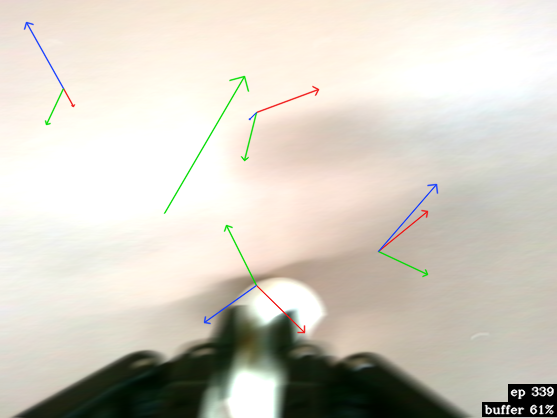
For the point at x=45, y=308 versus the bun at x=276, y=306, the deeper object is the point at x=45, y=308.
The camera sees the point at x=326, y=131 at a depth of 17.8 cm.
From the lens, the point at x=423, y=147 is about 18.0 cm away.
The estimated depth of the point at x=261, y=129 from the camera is 17.7 cm.
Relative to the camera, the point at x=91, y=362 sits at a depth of 19.3 cm.
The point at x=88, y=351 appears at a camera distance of 19.2 cm.
